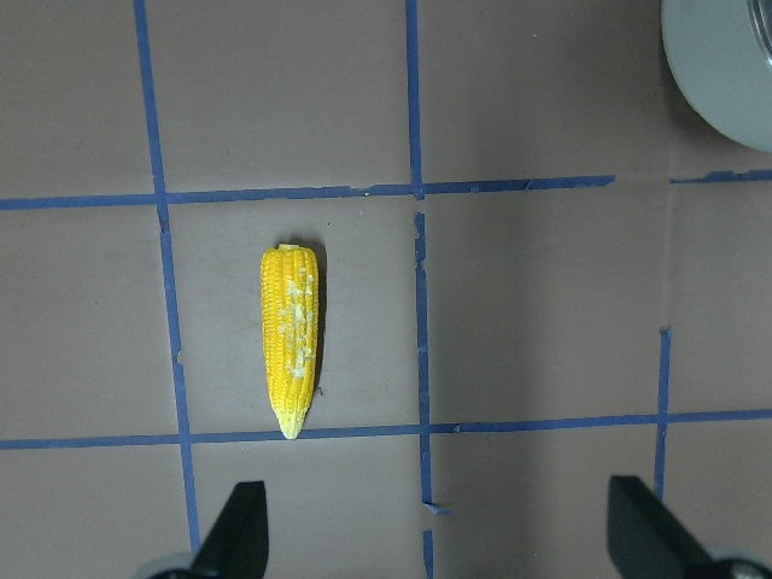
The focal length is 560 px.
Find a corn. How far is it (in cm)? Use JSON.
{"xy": [287, 268], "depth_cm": 48.2}
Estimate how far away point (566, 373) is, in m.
0.548
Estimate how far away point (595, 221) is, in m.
0.522
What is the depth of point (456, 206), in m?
0.518
